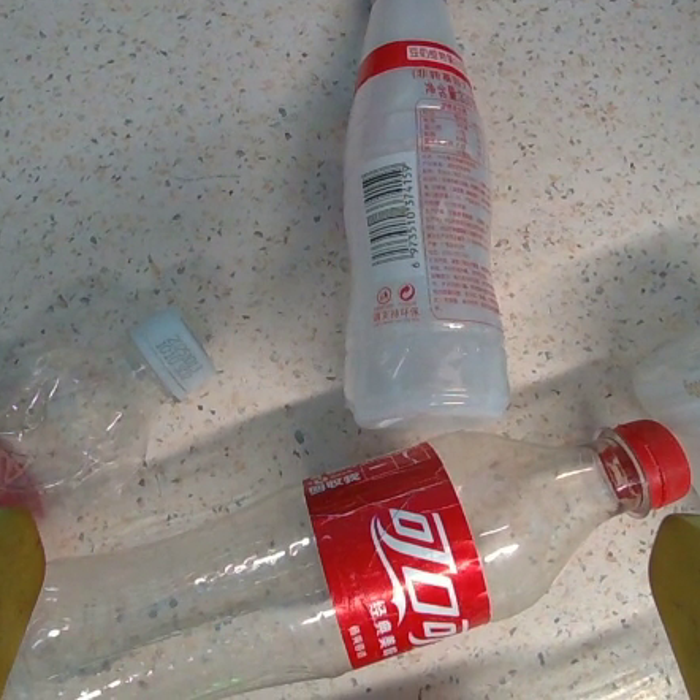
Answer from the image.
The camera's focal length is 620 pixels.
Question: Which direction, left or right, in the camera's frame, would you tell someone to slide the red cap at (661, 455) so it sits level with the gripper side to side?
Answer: Left.

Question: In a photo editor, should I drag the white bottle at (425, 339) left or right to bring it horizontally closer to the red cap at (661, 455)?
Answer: Right.

